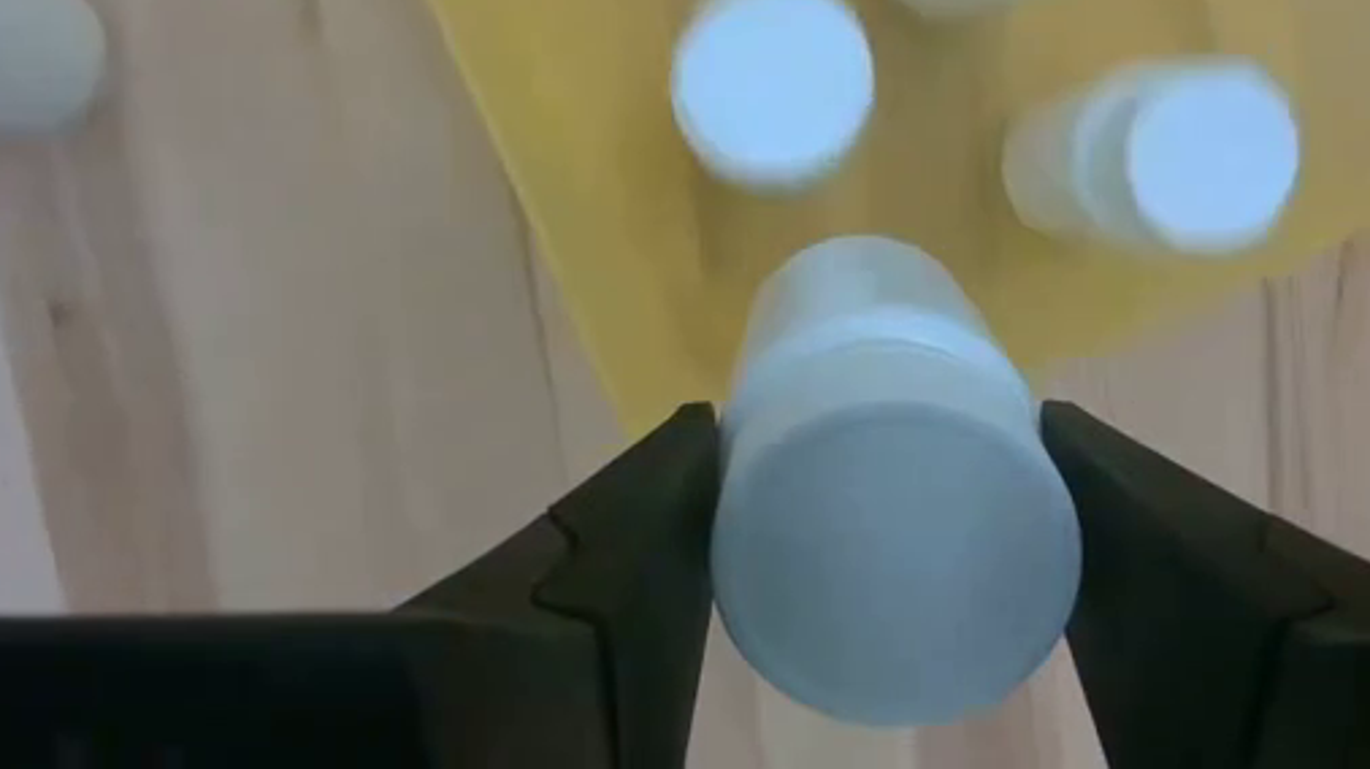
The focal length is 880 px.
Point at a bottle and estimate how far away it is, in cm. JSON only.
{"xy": [894, 526], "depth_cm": 8.1}
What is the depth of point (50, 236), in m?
0.218
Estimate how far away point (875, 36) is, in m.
0.231
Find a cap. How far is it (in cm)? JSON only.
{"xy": [775, 69], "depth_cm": 15.9}
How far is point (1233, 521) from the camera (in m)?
0.073
